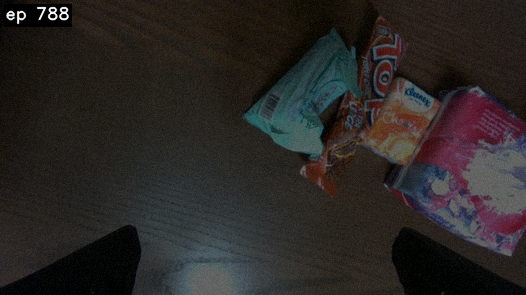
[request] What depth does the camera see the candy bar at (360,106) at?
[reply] 9.7 inches
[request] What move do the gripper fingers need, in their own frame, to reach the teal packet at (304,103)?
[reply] 1.3 inches right, 0.2 inches up and 5.9 inches forward
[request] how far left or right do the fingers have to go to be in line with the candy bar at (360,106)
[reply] 3.5 inches right
